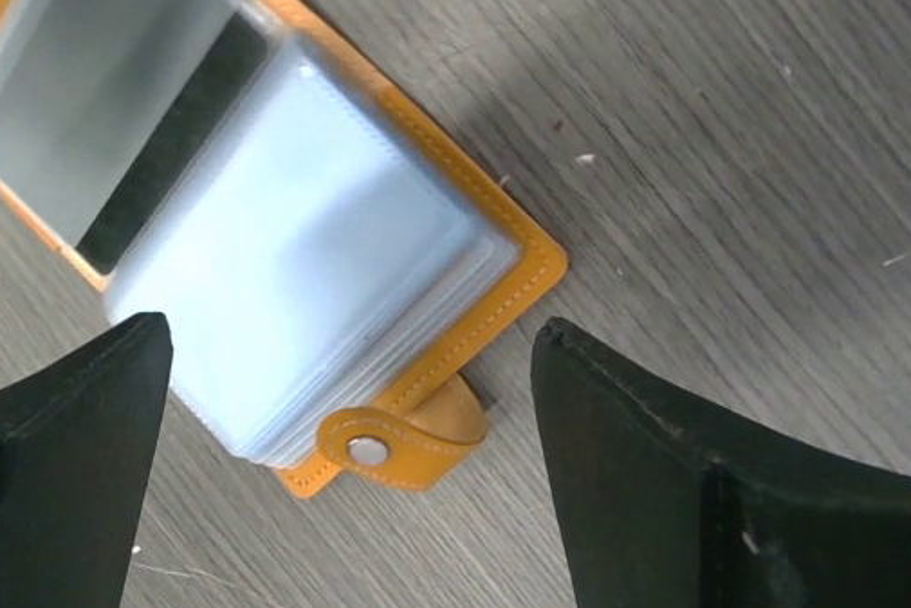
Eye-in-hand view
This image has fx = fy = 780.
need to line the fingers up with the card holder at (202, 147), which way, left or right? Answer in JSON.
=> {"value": "left"}
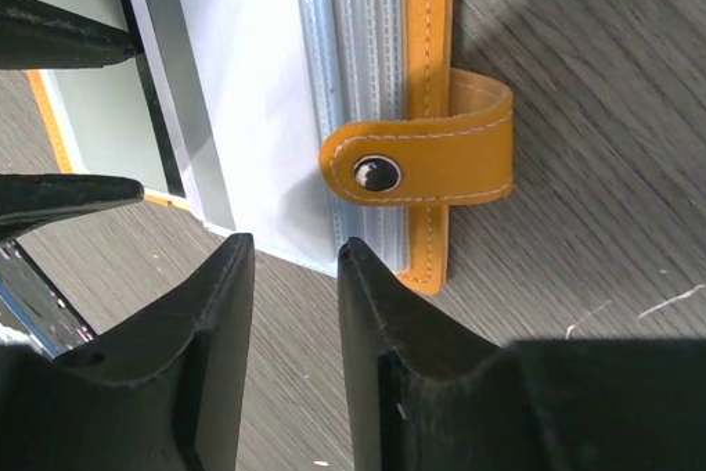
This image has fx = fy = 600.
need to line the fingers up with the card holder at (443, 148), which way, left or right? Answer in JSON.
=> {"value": "right"}
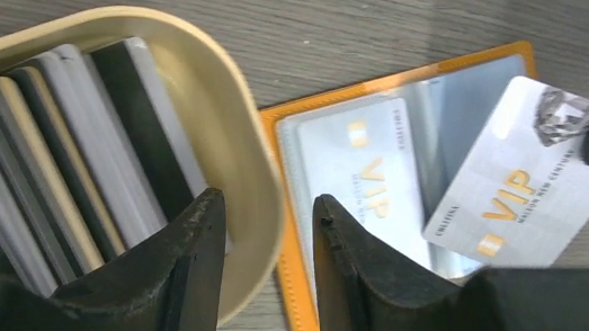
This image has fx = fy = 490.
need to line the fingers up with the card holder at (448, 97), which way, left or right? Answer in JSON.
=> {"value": "right"}
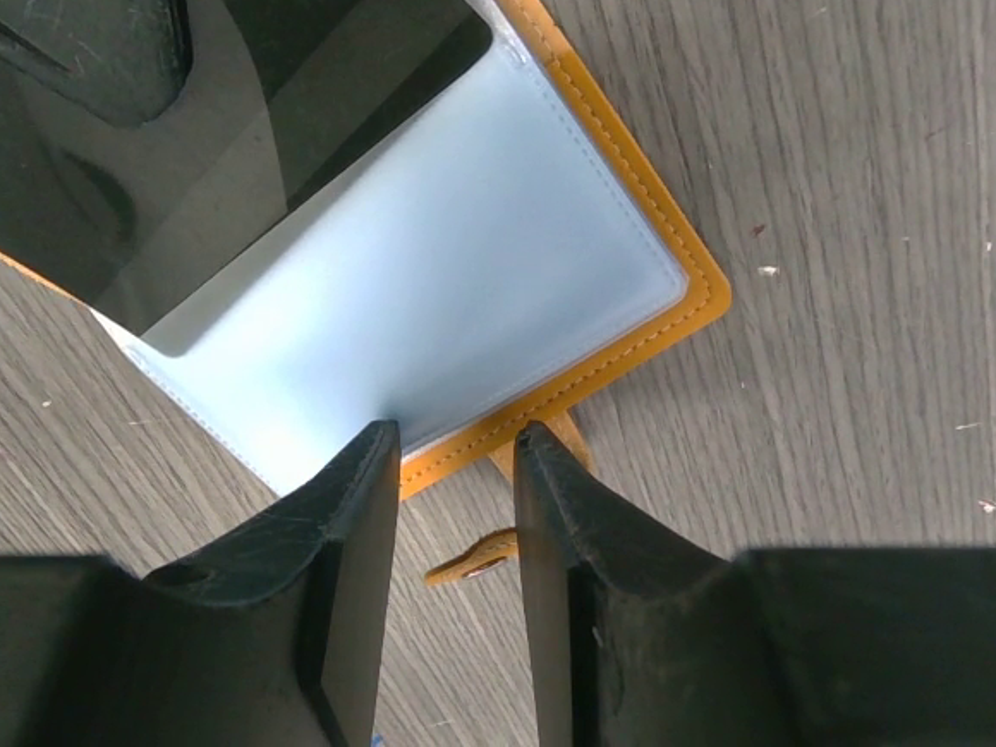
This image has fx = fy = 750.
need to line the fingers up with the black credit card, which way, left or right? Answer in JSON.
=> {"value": "left"}
